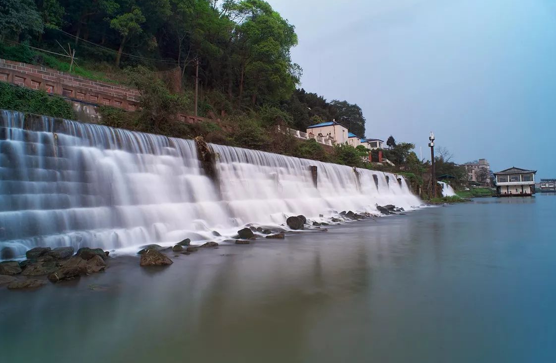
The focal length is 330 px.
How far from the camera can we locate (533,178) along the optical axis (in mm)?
46297

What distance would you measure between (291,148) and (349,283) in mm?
20329

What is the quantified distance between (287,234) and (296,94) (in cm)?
4537

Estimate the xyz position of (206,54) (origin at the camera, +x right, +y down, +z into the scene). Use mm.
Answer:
(-6765, -12022, 31224)

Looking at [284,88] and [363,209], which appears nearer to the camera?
[363,209]

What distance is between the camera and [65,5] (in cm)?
2314

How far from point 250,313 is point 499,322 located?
98.6 inches

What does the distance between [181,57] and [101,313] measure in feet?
101

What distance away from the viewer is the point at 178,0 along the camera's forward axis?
25.9 meters

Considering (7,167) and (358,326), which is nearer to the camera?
(358,326)

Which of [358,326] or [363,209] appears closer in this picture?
[358,326]

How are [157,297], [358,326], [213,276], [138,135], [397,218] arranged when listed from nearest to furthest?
1. [358,326]
2. [157,297]
3. [213,276]
4. [138,135]
5. [397,218]

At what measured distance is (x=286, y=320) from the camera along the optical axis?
11.0 ft

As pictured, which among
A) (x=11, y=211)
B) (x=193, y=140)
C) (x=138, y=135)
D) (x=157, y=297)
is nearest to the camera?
(x=157, y=297)

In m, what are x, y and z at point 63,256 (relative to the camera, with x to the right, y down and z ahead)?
(-3.78, 1.32, 5.90)

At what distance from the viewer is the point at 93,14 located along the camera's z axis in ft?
78.1

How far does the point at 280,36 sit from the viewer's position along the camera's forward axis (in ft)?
104

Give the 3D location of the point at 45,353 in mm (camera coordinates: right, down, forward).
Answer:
(-1907, 1411, 2763)

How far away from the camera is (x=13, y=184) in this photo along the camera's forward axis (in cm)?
690

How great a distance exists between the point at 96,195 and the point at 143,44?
22.6m

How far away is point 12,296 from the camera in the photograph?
4199mm

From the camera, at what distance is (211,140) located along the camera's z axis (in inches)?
715

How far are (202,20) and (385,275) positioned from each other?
3098 centimetres
